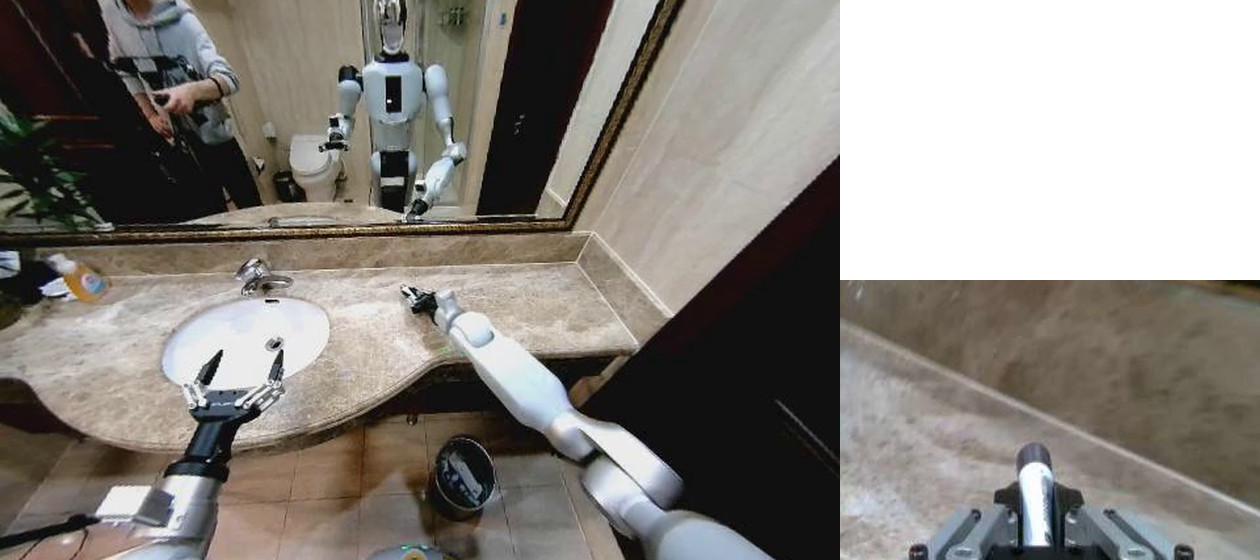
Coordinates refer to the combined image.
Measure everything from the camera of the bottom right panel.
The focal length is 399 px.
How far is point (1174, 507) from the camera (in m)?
0.32
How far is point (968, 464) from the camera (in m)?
0.33
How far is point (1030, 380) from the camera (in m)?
0.41
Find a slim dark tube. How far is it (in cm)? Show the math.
Pixel: (1035, 500)
Edge pixels: (1018, 496), (1054, 494)
Apparent size = √((1054 - 1018)² + (496 - 494)²) = 36 px
Actual size ≈ 1.7 cm
Depth = focal length × actual size / apparent size = 399 × 1.7 / 36 = 18.8 cm
